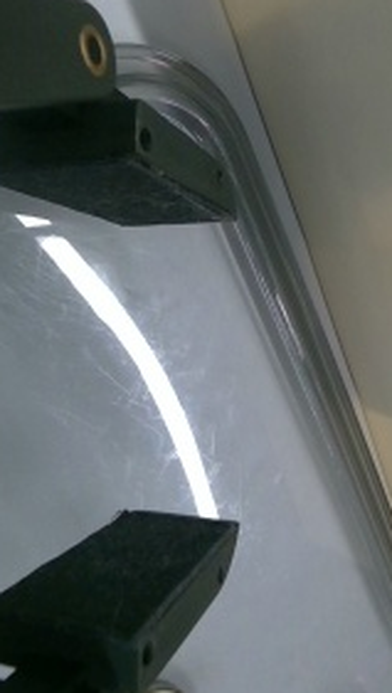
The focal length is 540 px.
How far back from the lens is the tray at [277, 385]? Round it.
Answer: The camera is 6 in from the tray at [277, 385].
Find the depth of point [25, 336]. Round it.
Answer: The camera is 5 in from point [25, 336].
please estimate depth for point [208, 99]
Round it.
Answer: Maybe 5 in.
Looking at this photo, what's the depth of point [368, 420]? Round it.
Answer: Estimated at 7 in.
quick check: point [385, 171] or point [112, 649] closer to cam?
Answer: Point [112, 649] is nearer the lens.
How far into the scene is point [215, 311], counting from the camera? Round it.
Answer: It's about 6 in away.
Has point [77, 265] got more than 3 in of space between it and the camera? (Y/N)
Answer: Y
